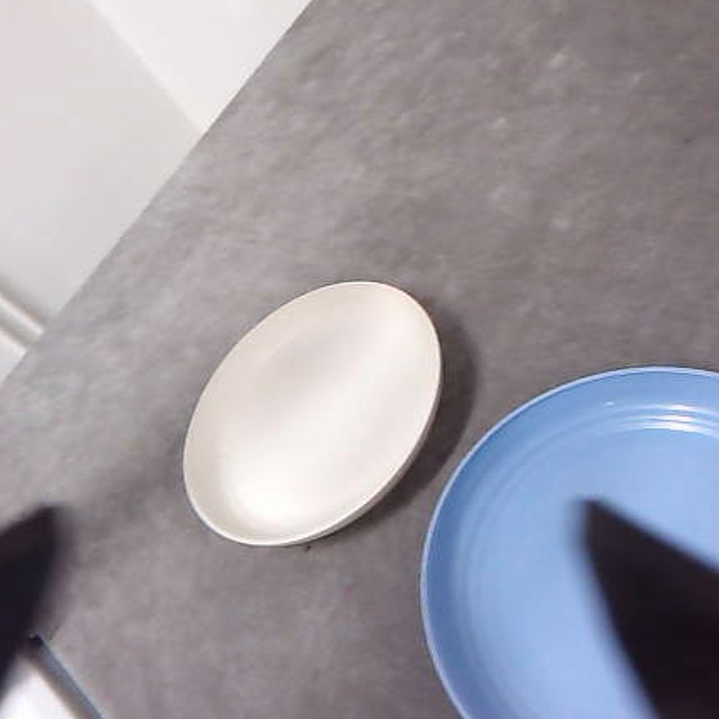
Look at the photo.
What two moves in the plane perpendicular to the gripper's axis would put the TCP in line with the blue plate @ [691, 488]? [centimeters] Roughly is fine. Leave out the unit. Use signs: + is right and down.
+17, +12

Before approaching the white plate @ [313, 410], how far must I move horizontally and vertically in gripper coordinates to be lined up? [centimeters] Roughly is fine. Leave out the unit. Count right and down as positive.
-1, +16

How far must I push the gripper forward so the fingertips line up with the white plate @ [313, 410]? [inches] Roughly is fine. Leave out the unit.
14

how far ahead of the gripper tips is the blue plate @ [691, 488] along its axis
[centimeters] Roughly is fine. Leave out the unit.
20

